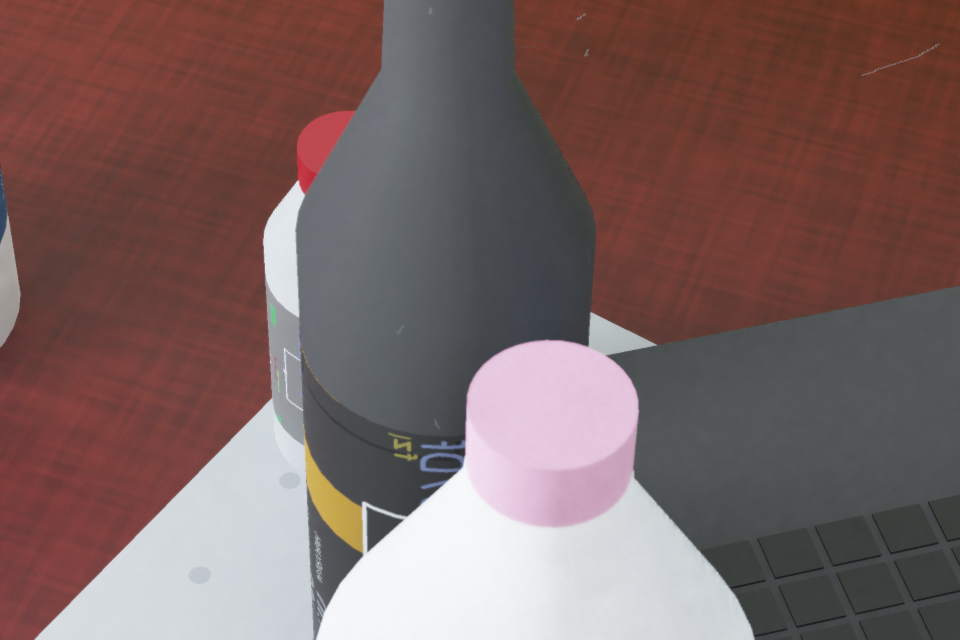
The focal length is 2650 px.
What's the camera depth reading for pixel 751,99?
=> 98.1 centimeters
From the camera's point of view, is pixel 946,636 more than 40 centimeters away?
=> Yes
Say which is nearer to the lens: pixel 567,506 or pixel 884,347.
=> Pixel 567,506
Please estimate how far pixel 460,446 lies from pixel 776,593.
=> 17.5 centimeters
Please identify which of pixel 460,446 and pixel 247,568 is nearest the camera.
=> Pixel 460,446
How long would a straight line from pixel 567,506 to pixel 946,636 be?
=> 36.6 centimeters
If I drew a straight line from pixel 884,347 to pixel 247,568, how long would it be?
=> 22.4 centimeters
